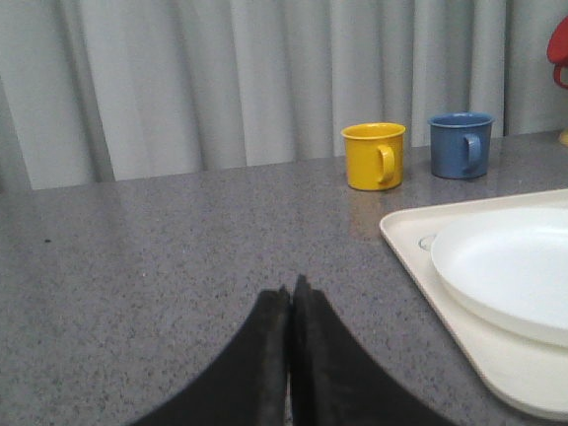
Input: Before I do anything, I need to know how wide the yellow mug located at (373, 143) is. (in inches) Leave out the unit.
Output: 2.6
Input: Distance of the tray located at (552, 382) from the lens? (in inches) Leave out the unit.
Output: 10.5
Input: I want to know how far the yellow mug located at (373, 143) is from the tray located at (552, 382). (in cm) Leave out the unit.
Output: 34.7
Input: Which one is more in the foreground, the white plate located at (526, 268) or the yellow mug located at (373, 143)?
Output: white plate
